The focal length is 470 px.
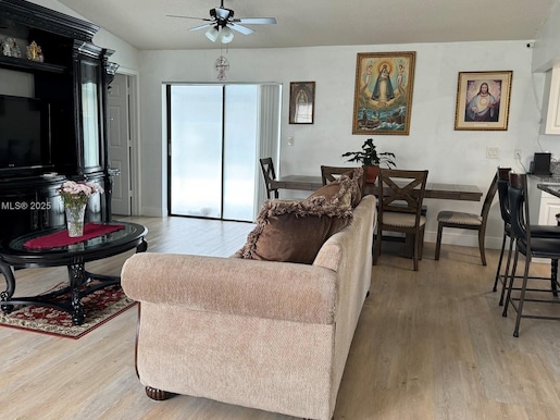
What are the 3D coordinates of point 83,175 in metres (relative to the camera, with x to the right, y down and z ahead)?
(-2.10, -0.37, 4.98)

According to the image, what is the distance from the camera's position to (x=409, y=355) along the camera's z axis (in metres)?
2.80

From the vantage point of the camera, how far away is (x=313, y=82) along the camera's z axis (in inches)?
240

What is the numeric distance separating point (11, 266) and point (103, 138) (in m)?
2.65

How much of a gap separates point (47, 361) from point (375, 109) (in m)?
4.64

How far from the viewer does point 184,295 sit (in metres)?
1.96

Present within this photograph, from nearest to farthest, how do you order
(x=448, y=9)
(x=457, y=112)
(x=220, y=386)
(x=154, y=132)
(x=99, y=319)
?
(x=220, y=386) < (x=99, y=319) < (x=448, y=9) < (x=457, y=112) < (x=154, y=132)

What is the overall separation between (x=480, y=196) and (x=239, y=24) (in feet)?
9.55

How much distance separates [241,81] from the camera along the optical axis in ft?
20.9

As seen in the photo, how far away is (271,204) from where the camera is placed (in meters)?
2.35

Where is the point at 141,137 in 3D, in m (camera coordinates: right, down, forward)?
(-2.03, -1.06, 6.88)

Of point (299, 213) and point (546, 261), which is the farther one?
point (546, 261)

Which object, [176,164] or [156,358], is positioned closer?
[156,358]

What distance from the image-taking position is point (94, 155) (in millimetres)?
5297

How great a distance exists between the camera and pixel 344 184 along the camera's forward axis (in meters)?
2.80

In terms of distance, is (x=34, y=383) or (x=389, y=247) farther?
(x=389, y=247)

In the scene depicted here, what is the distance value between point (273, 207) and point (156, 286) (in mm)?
673

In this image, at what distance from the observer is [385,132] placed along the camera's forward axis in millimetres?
5902

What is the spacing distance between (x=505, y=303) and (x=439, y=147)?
2532mm

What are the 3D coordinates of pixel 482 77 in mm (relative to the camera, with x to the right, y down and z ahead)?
(2314, -1515, 5535)

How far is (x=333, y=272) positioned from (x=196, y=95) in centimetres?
544

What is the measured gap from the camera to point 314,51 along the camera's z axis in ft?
19.8

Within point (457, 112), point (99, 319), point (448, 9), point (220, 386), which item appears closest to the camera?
point (220, 386)
